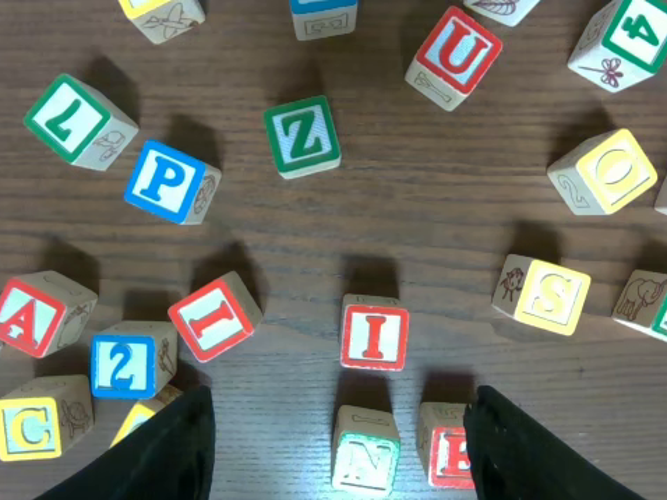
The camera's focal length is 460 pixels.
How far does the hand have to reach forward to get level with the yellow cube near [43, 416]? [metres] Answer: approx. 0.083 m
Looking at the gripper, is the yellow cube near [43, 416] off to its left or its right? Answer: left
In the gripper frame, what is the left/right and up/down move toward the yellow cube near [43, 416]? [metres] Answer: left: 0.136 m, down: 0.089 m
